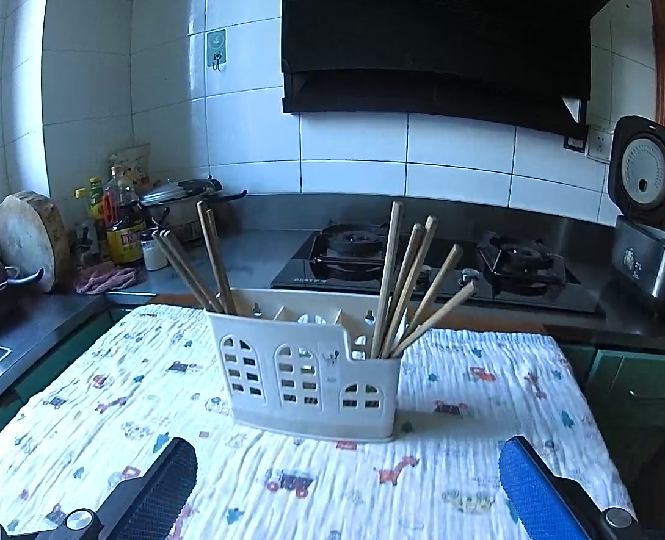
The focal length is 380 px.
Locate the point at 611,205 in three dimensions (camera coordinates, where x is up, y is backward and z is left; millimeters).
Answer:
(263, -994, -917)

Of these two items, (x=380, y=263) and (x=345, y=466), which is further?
(x=380, y=263)

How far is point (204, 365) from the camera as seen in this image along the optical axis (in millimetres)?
515

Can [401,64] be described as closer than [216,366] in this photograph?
No

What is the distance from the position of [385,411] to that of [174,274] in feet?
2.372

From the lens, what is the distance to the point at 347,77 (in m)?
1.007

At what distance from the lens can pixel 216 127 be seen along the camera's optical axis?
1184mm

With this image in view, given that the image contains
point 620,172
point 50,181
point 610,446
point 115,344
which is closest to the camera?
point 115,344

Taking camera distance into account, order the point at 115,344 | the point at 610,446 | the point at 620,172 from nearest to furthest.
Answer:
the point at 115,344 → the point at 610,446 → the point at 620,172

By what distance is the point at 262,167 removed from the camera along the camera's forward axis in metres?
1.209

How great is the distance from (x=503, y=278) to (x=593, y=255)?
0.497 m

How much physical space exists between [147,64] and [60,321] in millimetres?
984

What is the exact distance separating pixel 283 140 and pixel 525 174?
2.514 ft

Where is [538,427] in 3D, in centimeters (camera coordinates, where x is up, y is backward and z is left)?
(-17.9, -37.0, -24.8)

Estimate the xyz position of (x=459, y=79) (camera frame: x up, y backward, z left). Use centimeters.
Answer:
(56.6, -94.3, -35.1)

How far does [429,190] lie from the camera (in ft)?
3.720

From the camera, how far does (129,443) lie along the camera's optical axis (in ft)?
1.172

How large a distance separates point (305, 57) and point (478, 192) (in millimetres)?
659

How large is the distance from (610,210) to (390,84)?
817 mm

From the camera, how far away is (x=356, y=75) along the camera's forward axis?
100.1 cm

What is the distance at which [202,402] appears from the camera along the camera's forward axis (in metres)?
0.437

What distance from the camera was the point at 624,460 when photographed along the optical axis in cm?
68.3

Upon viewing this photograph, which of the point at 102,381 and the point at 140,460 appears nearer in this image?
the point at 140,460
